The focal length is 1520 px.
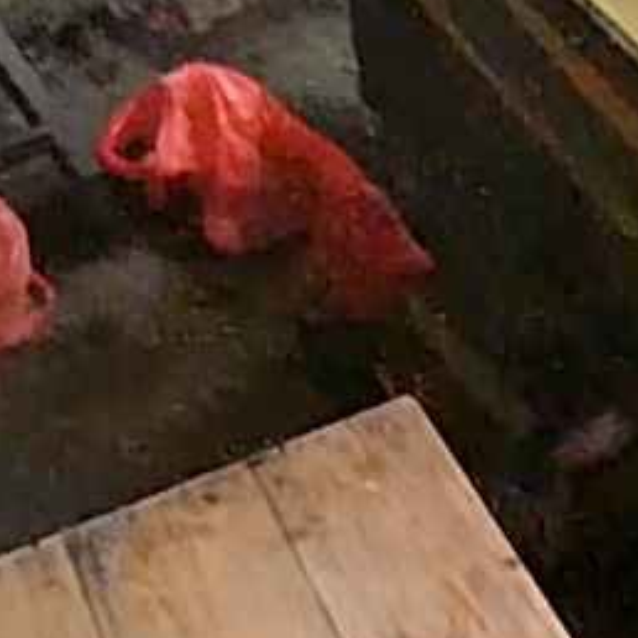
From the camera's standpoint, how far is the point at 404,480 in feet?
2.217

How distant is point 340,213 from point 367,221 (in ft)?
0.108

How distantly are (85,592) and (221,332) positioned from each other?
1.091 metres

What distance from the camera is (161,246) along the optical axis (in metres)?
1.803

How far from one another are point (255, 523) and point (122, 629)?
74mm

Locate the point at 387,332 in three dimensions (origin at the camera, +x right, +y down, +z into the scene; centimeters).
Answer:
(7.7, 1.5, 173.9)

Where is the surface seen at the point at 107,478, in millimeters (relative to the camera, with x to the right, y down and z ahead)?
(-237, 178, 1710)

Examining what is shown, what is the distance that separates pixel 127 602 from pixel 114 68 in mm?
1530

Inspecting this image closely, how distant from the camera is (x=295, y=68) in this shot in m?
2.061

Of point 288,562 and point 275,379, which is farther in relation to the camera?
point 275,379

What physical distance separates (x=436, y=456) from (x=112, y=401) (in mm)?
1052

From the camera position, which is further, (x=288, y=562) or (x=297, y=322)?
(x=297, y=322)

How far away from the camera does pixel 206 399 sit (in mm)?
1724

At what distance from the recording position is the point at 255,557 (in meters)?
0.649

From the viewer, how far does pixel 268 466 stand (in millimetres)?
675

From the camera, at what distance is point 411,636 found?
62.1cm

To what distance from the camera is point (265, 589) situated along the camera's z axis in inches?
25.20

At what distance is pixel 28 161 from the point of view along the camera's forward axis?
5.695ft

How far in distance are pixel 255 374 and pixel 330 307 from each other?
0.114 metres

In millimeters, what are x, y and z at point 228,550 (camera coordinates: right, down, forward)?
(-39, 97, 653)
